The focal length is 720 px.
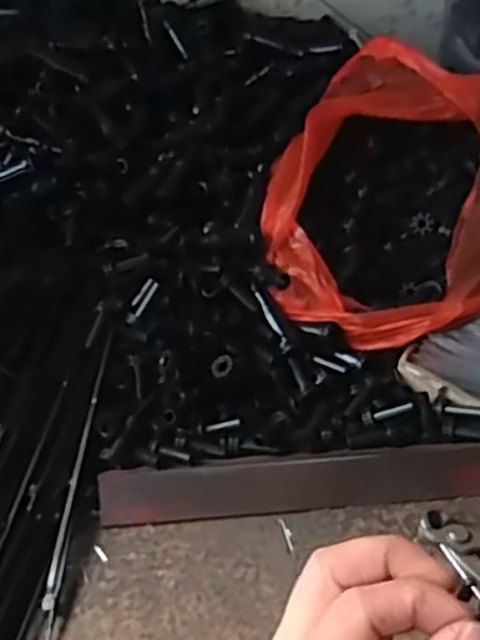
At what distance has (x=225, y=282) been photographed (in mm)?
584

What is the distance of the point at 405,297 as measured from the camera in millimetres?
592

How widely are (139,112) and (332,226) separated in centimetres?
22.6

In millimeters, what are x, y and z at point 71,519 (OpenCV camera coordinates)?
(-114, 136, 483)

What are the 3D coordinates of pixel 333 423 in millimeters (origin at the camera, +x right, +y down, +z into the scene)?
(70, 78, 543)

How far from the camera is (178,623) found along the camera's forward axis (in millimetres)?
451

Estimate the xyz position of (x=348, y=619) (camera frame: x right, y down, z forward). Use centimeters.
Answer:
(3.5, 9.6, 22.7)

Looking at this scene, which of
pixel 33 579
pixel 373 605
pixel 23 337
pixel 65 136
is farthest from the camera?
pixel 65 136

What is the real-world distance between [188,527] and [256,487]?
5.5 cm

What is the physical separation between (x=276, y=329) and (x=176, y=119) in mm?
249

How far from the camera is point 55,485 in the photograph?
19.13 inches

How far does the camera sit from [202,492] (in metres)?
0.503

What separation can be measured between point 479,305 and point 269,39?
14.59 inches

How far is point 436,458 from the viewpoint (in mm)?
529

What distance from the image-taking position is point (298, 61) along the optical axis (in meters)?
0.742

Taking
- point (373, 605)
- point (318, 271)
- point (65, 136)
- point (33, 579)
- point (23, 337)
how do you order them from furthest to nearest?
point (65, 136), point (318, 271), point (23, 337), point (33, 579), point (373, 605)

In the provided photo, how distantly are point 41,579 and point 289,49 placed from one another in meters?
0.561

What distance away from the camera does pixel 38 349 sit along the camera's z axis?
528 millimetres

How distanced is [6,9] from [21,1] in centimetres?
2.0

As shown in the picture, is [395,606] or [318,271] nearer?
[395,606]

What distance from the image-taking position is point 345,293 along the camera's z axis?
22.94 inches

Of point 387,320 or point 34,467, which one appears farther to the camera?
point 387,320

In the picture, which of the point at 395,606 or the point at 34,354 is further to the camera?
the point at 34,354
